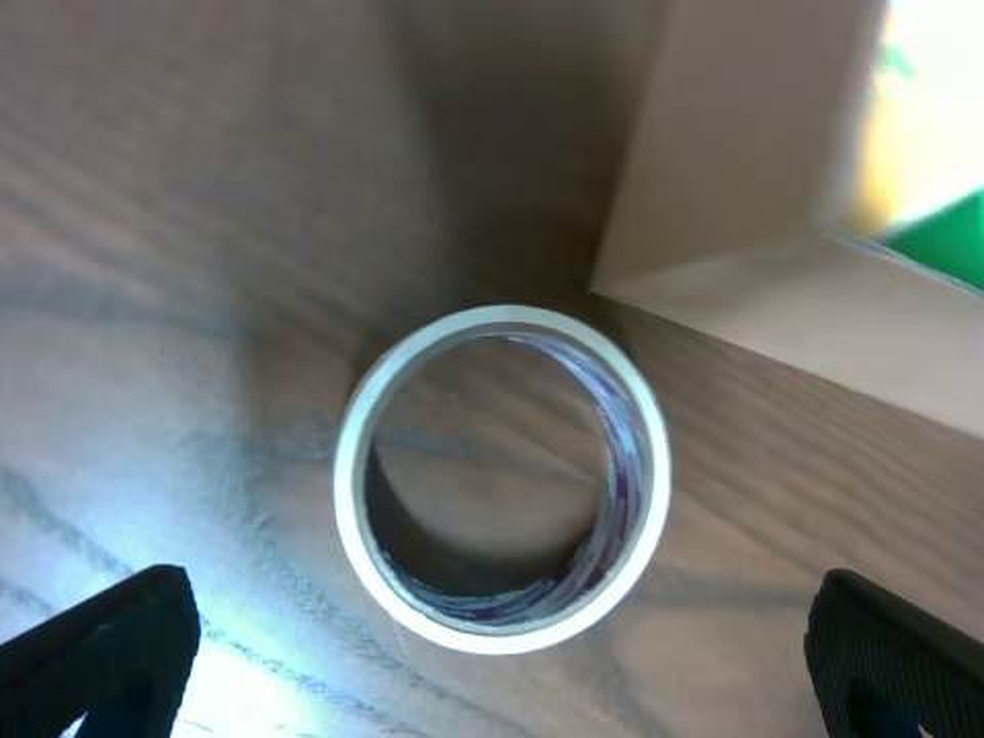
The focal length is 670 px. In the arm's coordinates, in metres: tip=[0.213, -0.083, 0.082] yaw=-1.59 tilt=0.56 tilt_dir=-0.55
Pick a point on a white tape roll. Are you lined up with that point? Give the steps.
White tape roll: pixel (517, 622)
Spot straight below the gripper: (389, 494)
Error right in the picture ≈ 0.032 m
Error up in the picture ≈ -0.032 m
Picture right, in the arm's axes = (cos(yaw), sin(yaw)) = (cos(-1.59), sin(-1.59)) = (-0.019, -1.000)
Picture up, in the arm's axes = (-sin(yaw), cos(yaw)) = (1.000, -0.019)
Move = error right · picture right + error up · picture up = 0.032 · (-0.019, -1.000) + (-0.032) · (1.000, -0.019) = (-0.033, -0.031) m
New position = tip + move = (0.213, -0.083) + (-0.033, -0.031) = (0.180, -0.114) m
Distance to move = √((-0.033)² + (-0.031)²) = 0.045 m
Lined up (within 0.02 m)? 0.045 ≥ 0.02, so no
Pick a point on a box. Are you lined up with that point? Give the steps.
Box: pixel (730, 255)
Spot straight below the gripper: (389, 494)
Error right in the picture ≈ 0.056 m
Error up in the picture ≈ 0.058 m
Picture right, in the arm's axes = (cos(yaw), sin(yaw)) = (cos(-1.59), sin(-1.59)) = (-0.019, -1.000)
Picture up, in the arm's axes = (-sin(yaw), cos(yaw)) = (1.000, -0.019)
Move = error right · picture right + error up · picture up = 0.056 · (-0.019, -1.000) + 0.058 · (1.000, -0.019) = (0.057, -0.057) m
New position = tip + move = (0.213, -0.083) + (0.057, -0.057) = (0.270, -0.140) m
Distance to move = √(0.057² + (-0.057)²) = 0.081 m
Lined up (within 0.02 m)? 0.081 ≥ 0.02, so no
